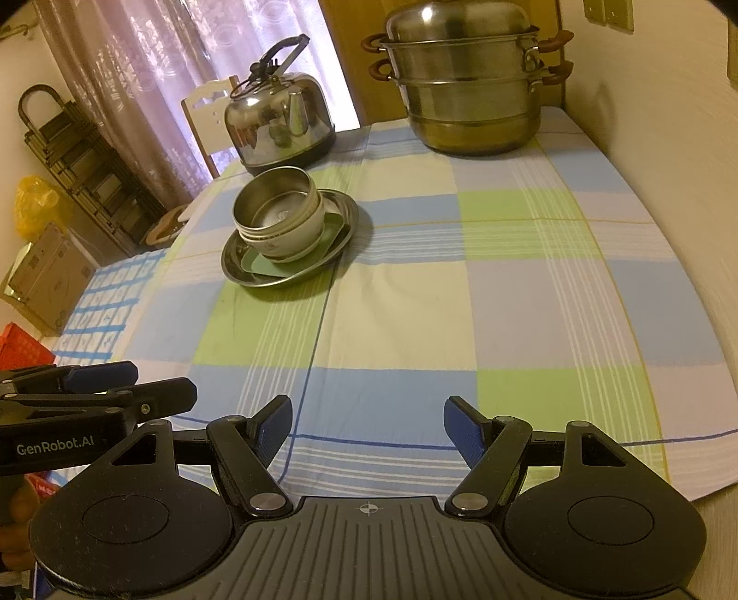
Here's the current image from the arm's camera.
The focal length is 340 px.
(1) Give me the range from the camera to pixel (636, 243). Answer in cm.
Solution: About 33.7 cm from the camera.
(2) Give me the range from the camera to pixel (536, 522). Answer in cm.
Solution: About 4.8 cm from the camera.
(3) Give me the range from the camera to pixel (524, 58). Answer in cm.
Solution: About 37.3 cm from the camera.
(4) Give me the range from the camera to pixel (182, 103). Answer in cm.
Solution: About 138.9 cm from the camera.
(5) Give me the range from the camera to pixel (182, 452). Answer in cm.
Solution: About 7.9 cm from the camera.
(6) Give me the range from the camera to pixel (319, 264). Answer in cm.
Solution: About 41.7 cm from the camera.
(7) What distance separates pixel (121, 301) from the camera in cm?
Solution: 111.1 cm or so.
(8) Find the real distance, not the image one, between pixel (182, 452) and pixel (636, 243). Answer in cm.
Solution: Close to 49.5 cm.
